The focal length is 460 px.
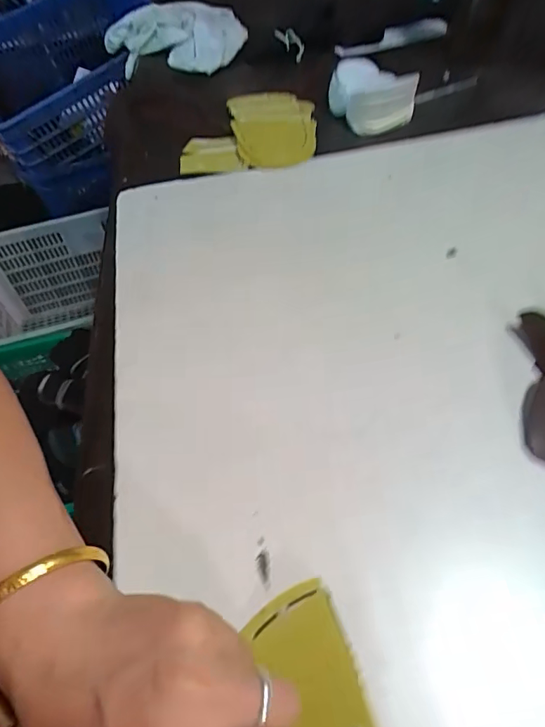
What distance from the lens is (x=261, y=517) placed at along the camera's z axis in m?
0.29

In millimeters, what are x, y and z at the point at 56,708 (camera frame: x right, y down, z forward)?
(-82, 131, 177)

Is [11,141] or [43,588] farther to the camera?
[11,141]

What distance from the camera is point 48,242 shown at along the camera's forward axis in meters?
1.33

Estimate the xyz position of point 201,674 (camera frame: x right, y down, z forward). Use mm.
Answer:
(-27, 117, 175)

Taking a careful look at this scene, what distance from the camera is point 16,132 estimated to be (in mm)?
1353

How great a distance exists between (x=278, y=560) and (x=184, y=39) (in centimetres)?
88.0

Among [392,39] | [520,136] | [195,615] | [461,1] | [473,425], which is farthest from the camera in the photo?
[392,39]

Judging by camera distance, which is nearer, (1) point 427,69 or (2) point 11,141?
(1) point 427,69

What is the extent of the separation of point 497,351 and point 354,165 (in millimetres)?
291

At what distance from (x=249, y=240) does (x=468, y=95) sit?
41.0 centimetres

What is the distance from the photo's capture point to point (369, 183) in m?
0.51

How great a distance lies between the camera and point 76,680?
0.18 meters

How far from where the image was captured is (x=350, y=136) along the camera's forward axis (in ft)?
1.86

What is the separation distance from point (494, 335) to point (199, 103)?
58.9cm

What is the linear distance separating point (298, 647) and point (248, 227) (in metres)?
0.41

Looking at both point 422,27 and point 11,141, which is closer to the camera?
point 422,27

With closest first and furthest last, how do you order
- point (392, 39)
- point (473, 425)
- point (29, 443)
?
point (29, 443)
point (473, 425)
point (392, 39)

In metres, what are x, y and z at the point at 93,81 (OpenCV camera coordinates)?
(-0.563, -0.886, 1.462)

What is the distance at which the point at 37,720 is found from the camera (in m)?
0.18

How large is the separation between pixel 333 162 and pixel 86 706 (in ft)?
1.78

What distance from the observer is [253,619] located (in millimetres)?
249

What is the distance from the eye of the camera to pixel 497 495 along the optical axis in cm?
29.5
